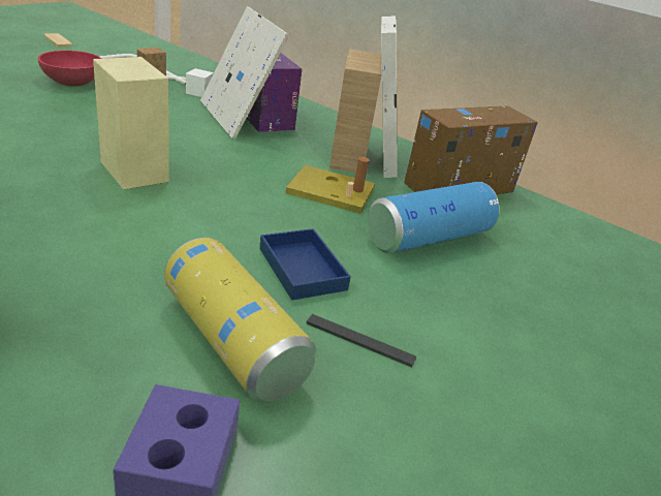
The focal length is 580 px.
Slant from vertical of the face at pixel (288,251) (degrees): 90°
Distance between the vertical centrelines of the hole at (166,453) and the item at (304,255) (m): 0.234 m
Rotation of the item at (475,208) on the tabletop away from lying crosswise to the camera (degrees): 31°
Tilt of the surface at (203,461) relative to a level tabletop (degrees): 0°
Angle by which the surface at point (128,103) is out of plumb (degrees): 0°
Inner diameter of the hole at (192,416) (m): 0.018 m
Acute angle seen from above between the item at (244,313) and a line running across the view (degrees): 54°
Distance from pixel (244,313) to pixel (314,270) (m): 0.147 m
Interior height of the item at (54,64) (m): 0.030 m
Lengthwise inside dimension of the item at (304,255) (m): 0.075 m
